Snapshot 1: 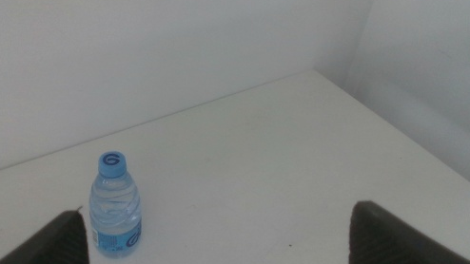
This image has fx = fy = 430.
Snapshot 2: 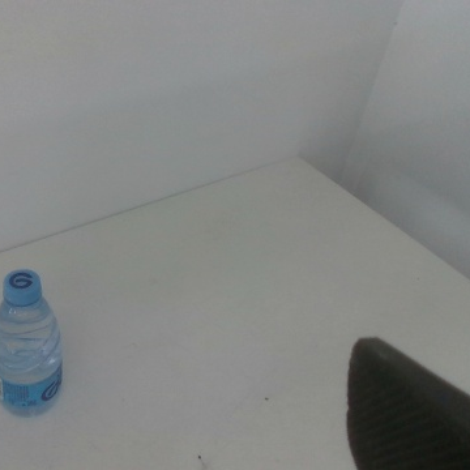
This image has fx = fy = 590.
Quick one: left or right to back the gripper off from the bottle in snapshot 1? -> right
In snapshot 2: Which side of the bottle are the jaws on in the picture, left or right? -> right
